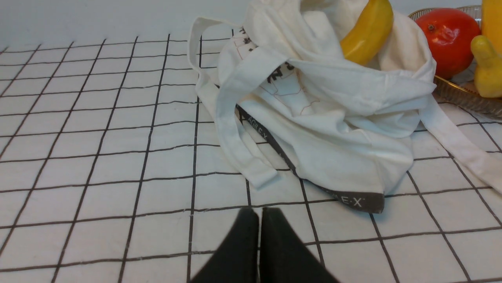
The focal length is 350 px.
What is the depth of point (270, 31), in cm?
30.3
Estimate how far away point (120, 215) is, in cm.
28.0
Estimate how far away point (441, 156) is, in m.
0.33
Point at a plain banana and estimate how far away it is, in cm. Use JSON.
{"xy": [365, 39], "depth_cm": 35.6}
